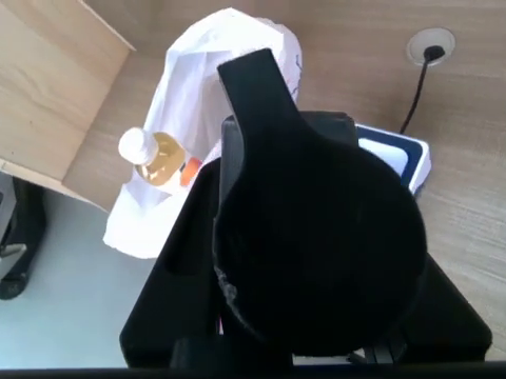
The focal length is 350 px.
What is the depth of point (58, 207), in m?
1.80
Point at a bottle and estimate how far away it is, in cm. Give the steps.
Position in the image: (166, 164)
Opposite edges: (142, 176), (173, 139)
Size in pixels = √((173 − 142)² + (176 − 139)²) = 48 px
Actual size ≈ 5.8 cm
Depth = focal length × actual size ÷ size in pixels = 350 × 5.8 ÷ 48 = 42.3 cm
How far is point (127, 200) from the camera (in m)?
0.49
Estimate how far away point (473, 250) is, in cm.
36.1
